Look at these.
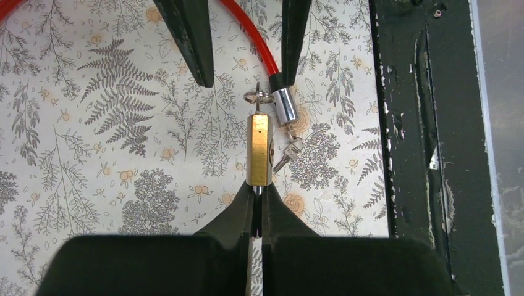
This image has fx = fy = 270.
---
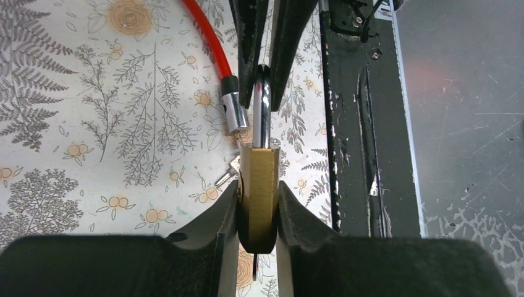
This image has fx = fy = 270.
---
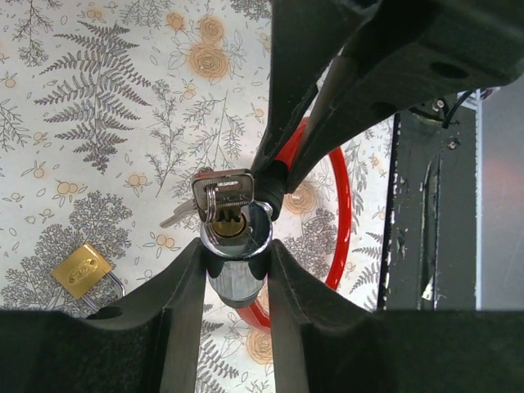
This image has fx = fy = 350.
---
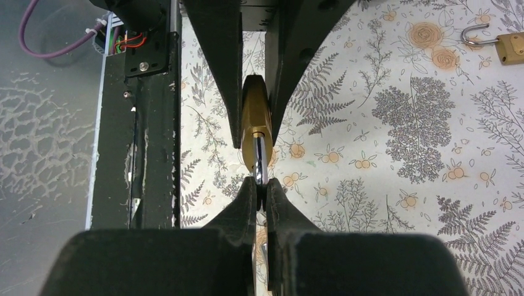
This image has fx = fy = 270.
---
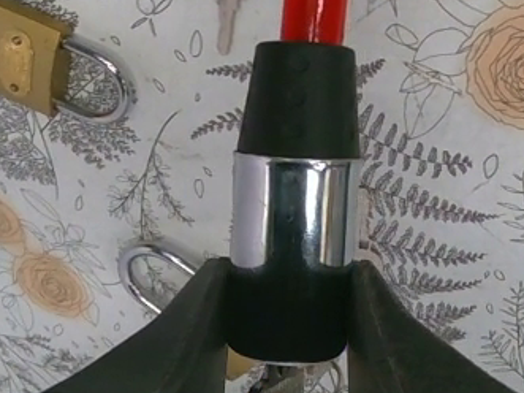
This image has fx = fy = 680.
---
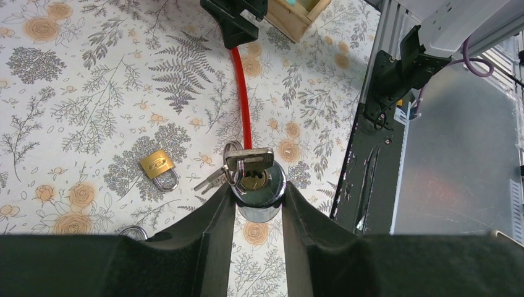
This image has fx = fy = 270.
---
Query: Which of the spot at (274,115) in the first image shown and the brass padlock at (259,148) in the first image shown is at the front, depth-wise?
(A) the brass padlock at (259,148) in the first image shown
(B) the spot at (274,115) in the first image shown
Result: (A)
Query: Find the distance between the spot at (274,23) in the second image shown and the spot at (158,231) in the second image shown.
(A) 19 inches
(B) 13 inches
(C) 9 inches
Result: (C)
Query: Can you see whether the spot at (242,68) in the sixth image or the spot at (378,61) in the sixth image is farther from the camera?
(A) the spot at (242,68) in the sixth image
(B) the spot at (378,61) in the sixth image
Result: (B)
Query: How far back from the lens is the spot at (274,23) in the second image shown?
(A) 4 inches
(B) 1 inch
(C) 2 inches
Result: (A)
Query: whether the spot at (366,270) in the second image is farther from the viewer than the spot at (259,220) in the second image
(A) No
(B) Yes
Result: (A)
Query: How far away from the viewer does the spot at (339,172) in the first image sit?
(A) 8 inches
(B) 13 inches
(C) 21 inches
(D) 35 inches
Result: (B)
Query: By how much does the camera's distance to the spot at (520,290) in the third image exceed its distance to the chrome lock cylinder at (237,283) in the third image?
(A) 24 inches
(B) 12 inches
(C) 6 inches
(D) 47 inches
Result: (B)
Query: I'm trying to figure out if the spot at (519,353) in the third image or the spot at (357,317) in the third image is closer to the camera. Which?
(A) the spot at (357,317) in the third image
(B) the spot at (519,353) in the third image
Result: (B)
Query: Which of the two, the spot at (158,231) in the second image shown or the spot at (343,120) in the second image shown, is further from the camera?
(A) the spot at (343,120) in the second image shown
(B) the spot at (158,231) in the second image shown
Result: (A)
